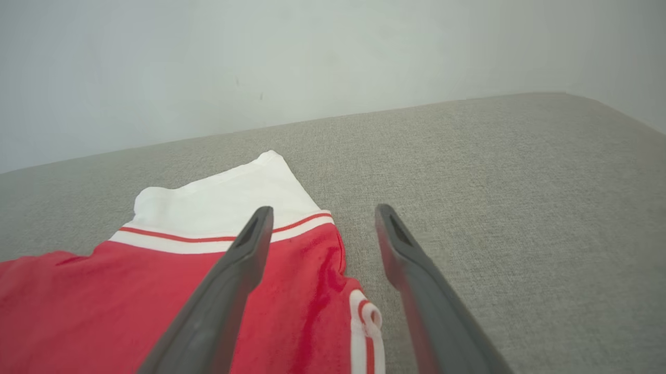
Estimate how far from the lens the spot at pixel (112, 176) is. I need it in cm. 29.0
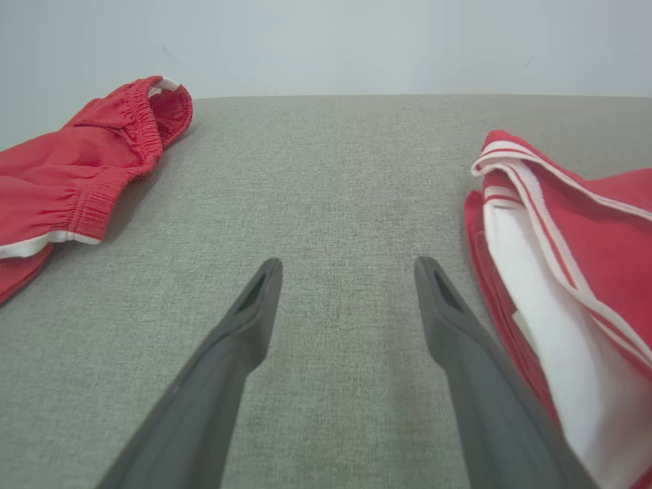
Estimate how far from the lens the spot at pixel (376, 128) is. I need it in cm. 29.7
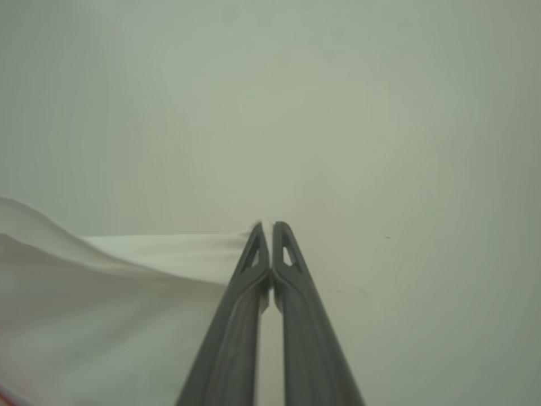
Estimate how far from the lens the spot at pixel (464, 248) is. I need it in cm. 35.9
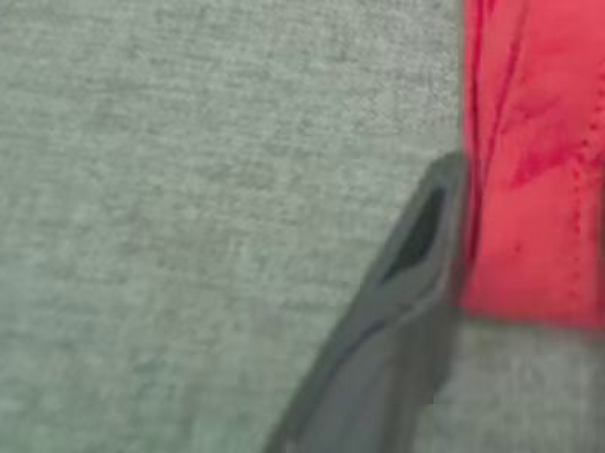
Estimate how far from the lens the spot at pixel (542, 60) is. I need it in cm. 11.1
